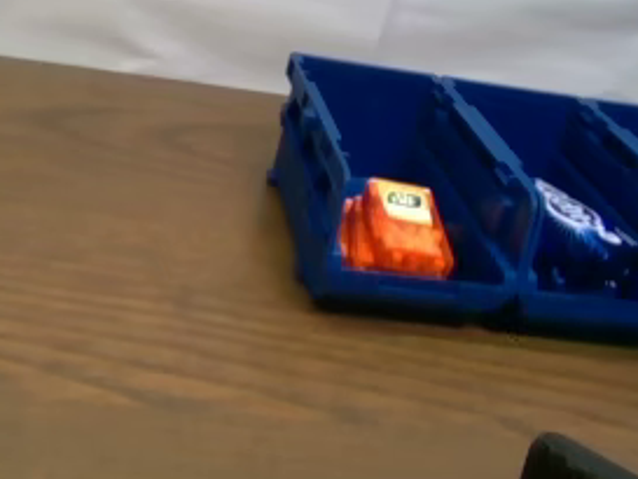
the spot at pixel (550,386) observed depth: 42 cm.
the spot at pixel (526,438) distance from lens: 38 cm.
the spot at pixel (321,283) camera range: 39 cm.
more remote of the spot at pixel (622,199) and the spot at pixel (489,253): The spot at pixel (622,199).
